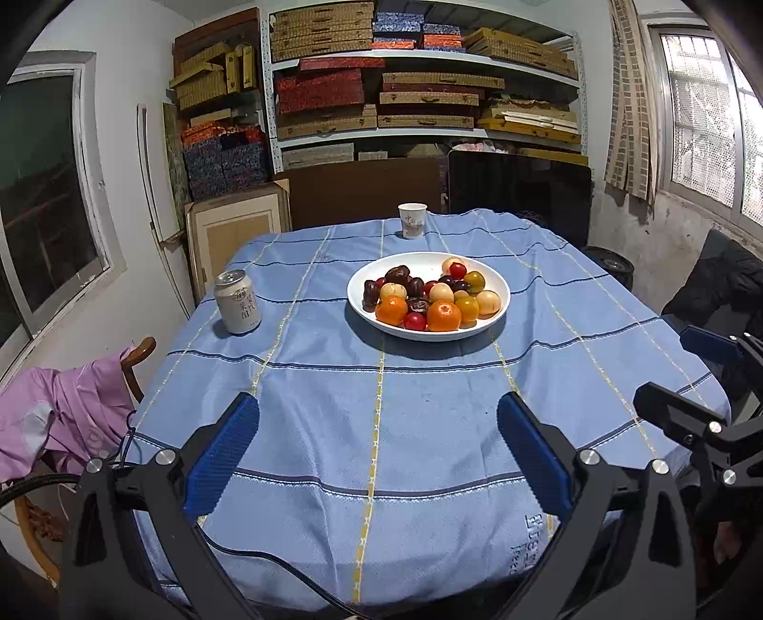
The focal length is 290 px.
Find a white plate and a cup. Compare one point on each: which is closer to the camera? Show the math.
White plate: pixel (425, 265), depth ≈ 55.5 cm
Cup: pixel (411, 211), depth ≈ 68.9 cm
Depths: 55.5 < 68.9
Closer to the camera: white plate
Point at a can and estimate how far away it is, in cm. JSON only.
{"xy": [234, 289], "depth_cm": 40.0}
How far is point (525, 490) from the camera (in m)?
0.199
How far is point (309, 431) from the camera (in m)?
0.281
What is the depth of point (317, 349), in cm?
39.6
